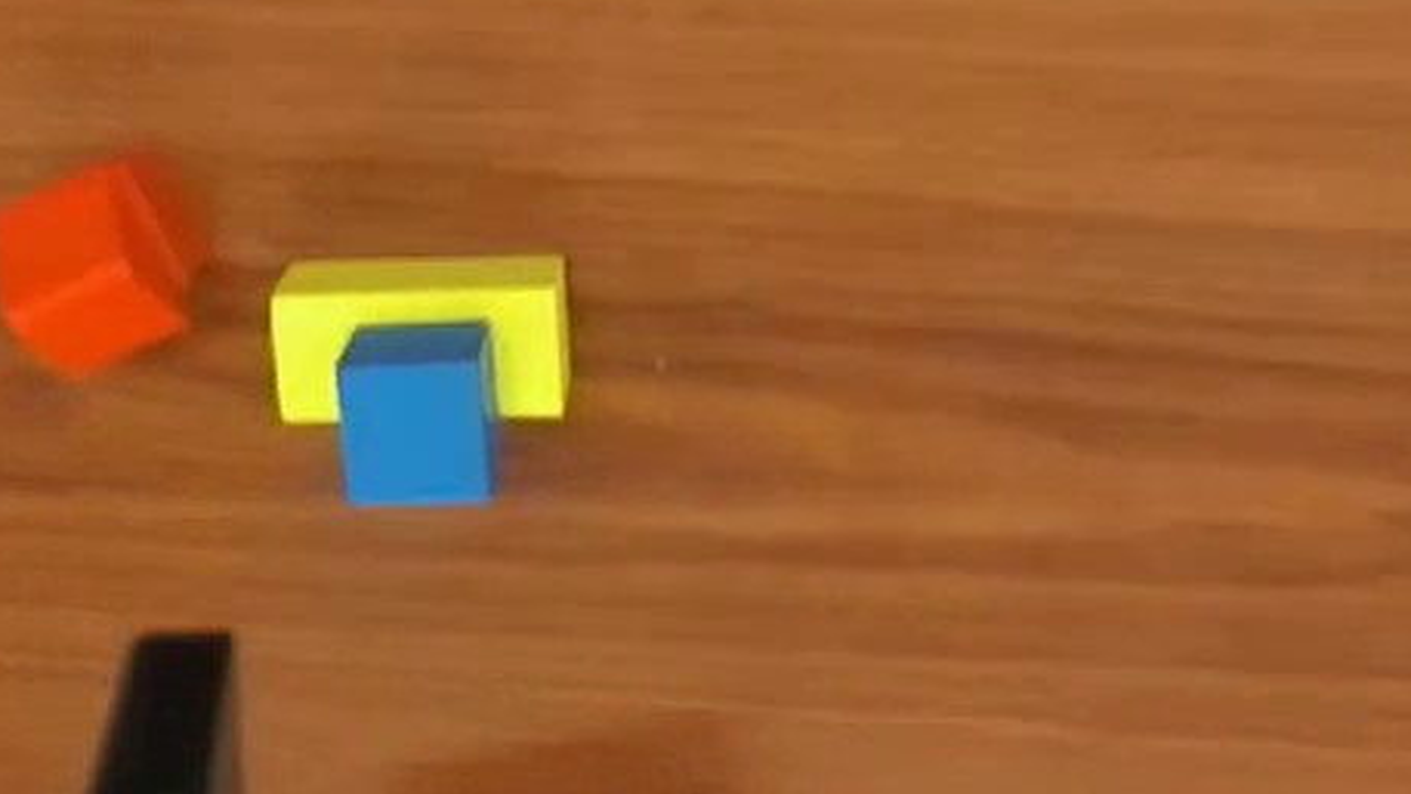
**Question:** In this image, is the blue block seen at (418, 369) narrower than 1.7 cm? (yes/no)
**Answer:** no

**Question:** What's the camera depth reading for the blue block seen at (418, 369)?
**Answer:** 44.3 cm

